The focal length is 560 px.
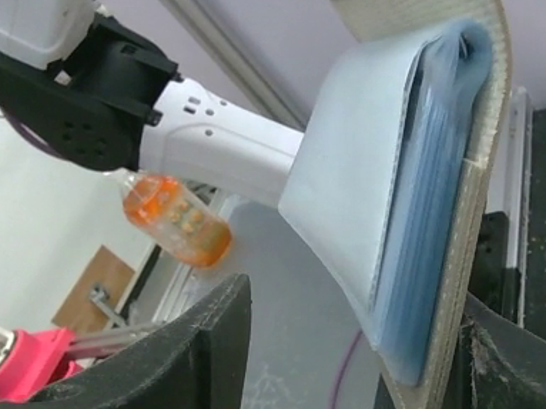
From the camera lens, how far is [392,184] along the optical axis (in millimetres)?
103

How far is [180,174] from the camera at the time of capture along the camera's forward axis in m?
0.431

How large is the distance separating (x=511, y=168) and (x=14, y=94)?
47.4 centimetres

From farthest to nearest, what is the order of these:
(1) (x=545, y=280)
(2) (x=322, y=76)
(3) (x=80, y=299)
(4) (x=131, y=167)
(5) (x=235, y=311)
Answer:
(3) (x=80, y=299), (2) (x=322, y=76), (1) (x=545, y=280), (4) (x=131, y=167), (5) (x=235, y=311)

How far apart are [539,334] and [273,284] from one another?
0.374 metres

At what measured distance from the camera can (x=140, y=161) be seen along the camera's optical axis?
0.424 meters

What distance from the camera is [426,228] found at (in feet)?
0.327

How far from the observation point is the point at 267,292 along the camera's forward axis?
2.436 feet

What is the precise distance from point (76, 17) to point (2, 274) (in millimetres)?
2455

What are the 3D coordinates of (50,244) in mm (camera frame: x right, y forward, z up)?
(-1018, 2702, -186)

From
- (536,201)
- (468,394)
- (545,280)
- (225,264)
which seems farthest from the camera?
(225,264)

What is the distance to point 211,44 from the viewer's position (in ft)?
2.350

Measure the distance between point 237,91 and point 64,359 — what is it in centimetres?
54.9

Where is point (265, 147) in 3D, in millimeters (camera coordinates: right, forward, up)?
(-4, 411, 41)

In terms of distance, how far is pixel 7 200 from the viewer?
8.637 ft

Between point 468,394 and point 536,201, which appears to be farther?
point 536,201

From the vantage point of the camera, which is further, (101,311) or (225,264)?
(101,311)

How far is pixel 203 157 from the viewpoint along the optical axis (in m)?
0.413

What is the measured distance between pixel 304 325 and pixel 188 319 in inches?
21.84

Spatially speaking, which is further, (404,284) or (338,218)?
(338,218)

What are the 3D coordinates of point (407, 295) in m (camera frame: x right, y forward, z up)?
(0.025, 0.102, -0.017)

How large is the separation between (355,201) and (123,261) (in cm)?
290.6

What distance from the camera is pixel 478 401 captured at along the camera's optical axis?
0.084 meters
